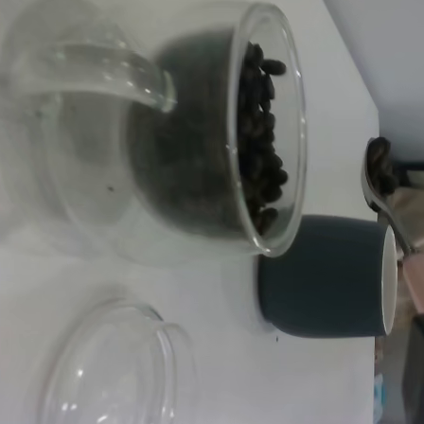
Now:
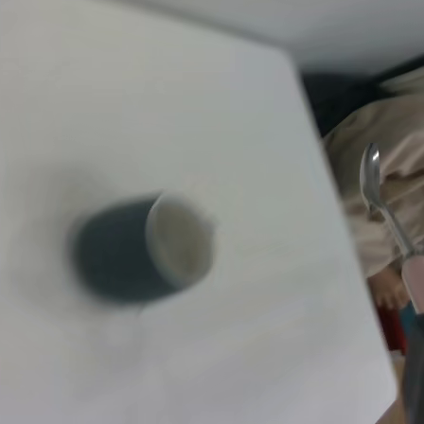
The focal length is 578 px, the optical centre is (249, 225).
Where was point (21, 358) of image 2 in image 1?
[215, 356]
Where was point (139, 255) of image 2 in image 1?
[362, 283]
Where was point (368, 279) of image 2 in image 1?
hidden
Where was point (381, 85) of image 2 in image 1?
[407, 173]
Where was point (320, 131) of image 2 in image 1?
hidden
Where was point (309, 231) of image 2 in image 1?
hidden
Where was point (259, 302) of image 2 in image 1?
[332, 356]
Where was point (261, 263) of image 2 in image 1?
hidden
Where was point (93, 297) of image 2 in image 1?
[261, 306]
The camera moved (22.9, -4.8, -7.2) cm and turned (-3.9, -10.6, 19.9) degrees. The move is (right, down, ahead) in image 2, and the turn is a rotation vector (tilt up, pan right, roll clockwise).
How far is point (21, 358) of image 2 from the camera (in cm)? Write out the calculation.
Match in image 1: (215, 356)
Lens distortion: small
With the camera's turn undone = (215, 356) rotated by (3.9, 10.6, -19.9) degrees = (360, 303)
Shift in x = 360 - 21 = 339 px
Pixels from centre = 360 - 249 = 111 px
Depth = (focal length × move right - pixels from centre × move ahead) / shift = (578 × 22.9 - 111 × (-7.2)) / 339 = (13236.2 - (-799.2)) / 339 = 14035.4 / 339 = 41.4 cm
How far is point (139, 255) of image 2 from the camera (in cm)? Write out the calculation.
Match in image 1: (362, 283)
Lens distortion: small
With the camera's turn undone = (362, 283) rotated by (3.9, 10.6, -19.9) degrees = (483, 183)
Shift in x = 483 - 139 = 344 px
Pixels from centre = 483 - 249 = 234 px
Depth = (focal length × move right - pixels from centre × move ahead) / shift = (578 × 22.9 - 234 × (-7.2)) / 344 = (13236.2 - (-1684.8)) / 344 = 14921 / 344 = 43.4 cm
